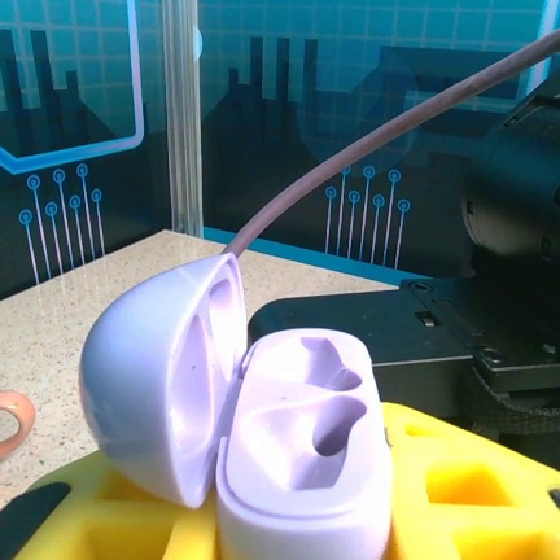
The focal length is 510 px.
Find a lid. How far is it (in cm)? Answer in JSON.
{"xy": [163, 351], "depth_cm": 5.6}
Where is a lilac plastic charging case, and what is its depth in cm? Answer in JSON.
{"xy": [279, 420], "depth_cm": 6.6}
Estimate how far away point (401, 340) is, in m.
0.125
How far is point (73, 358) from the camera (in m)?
0.487
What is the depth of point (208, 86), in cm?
77.8
